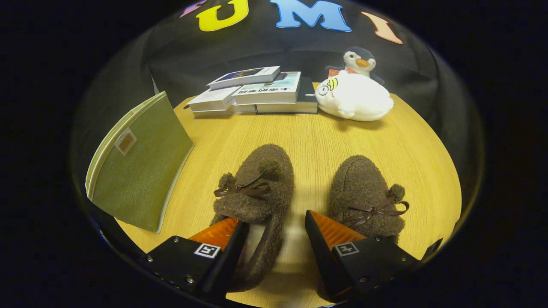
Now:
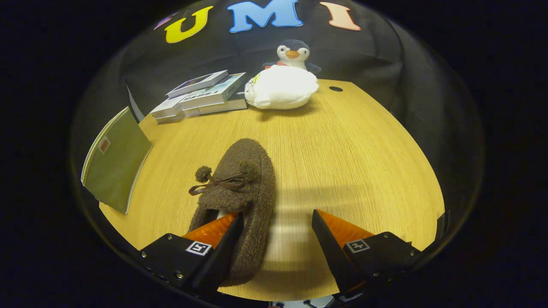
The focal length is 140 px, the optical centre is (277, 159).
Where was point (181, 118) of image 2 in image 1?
[229, 114]
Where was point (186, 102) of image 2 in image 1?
[241, 96]
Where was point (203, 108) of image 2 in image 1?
[262, 106]
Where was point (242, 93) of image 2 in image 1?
[312, 95]
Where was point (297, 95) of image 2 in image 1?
[379, 108]
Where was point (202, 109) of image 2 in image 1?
[260, 106]
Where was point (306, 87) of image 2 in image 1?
[382, 100]
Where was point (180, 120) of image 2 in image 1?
[228, 117]
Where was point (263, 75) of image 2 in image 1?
[341, 81]
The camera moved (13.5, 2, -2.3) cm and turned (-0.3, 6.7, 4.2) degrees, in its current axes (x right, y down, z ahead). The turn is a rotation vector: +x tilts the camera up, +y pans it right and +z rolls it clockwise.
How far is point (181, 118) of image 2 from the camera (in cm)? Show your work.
Match in image 1: (229, 114)
Lens distortion: too large to triangulate
Depth by eye ~ 37.4 cm
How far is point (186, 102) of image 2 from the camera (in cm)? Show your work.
Match in image 1: (241, 96)
Lens distortion: too large to triangulate
Depth by eye ~ 32.1 cm
